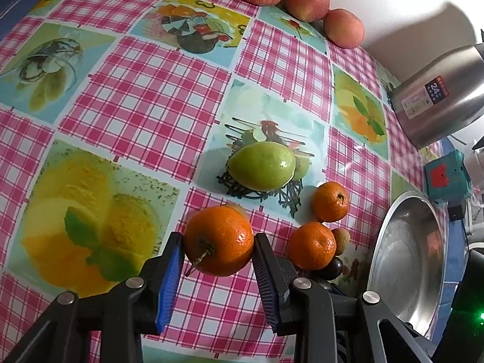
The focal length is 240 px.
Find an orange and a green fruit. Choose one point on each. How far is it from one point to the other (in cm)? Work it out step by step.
Orange: at (311, 246), depth ~ 16.4 cm
Green fruit: at (263, 167), depth ~ 16.8 cm
Difference across the image ~ 7.2 cm
Depth difference = 16.8 - 16.4 = 0.4 cm
Distance = sqrt(difference across the image**2 + depth difference**2) = sqrt(7.2**2 + 0.4**2) = 7.2 cm
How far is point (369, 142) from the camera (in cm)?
26.1
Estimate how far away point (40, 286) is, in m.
0.13
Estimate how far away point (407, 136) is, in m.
0.31
